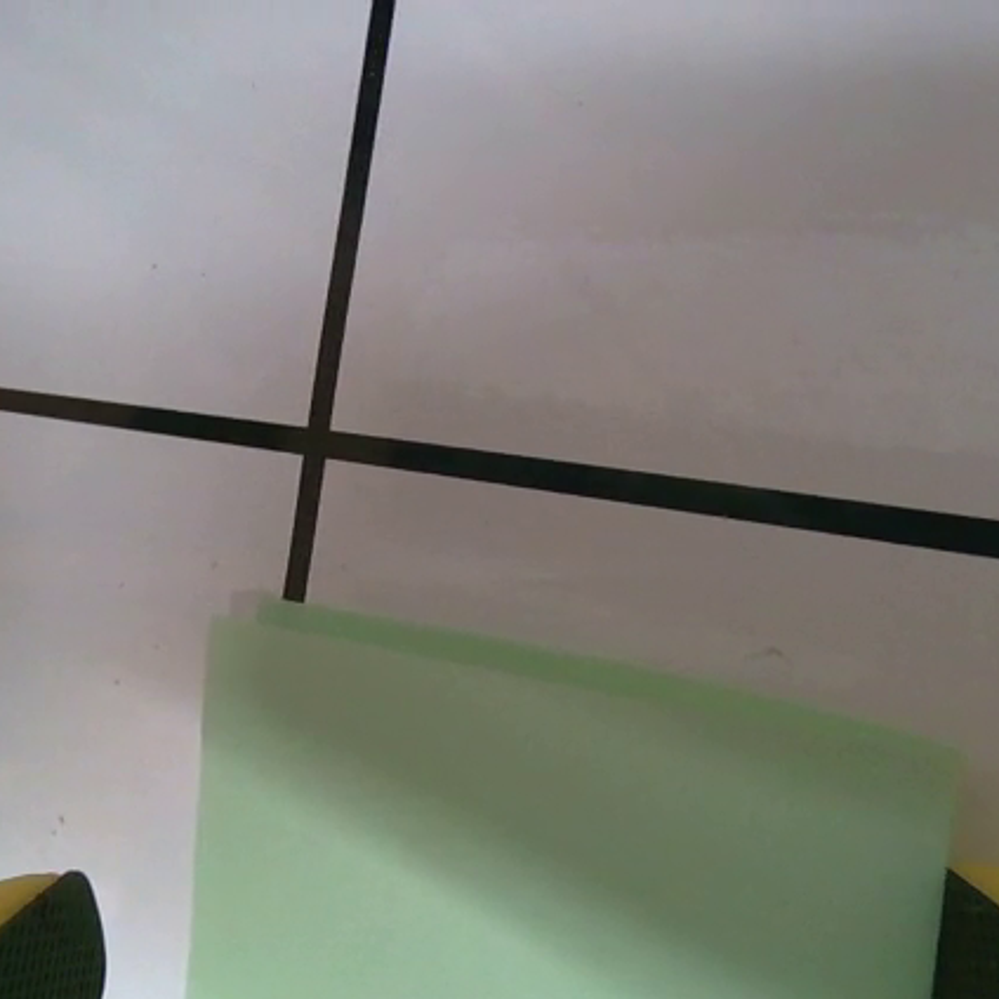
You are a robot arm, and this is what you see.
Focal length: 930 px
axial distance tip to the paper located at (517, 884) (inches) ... 0.8
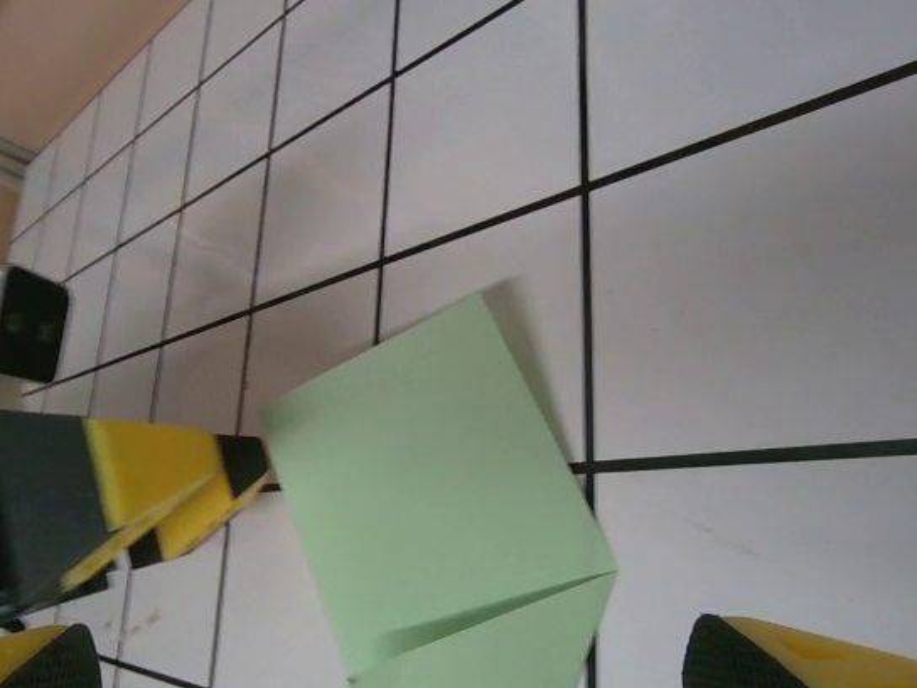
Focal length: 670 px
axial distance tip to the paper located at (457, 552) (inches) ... 4.4
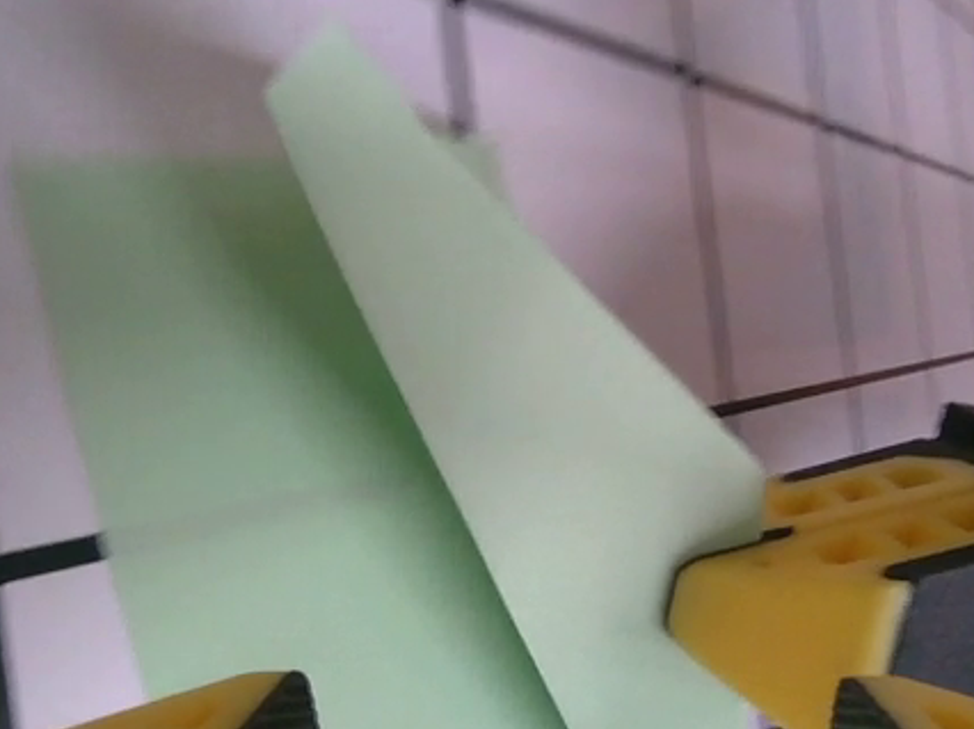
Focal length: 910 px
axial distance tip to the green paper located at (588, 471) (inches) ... 2.4
